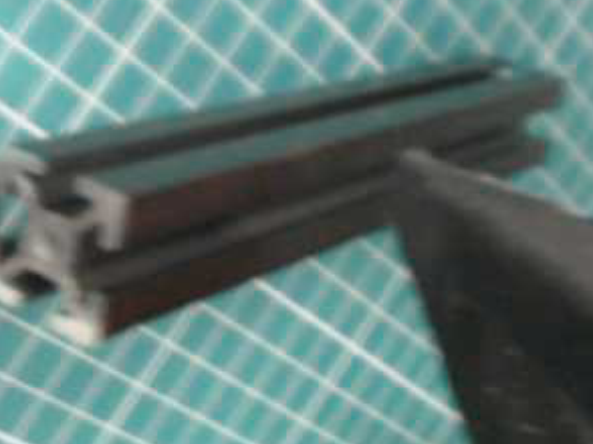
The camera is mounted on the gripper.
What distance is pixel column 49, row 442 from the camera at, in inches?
I'd estimate 9.5 in.
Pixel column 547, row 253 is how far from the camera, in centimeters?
Roughly 11.6 cm.
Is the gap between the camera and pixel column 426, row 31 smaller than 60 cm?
Yes.
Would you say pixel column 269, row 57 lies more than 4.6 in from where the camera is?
Yes.
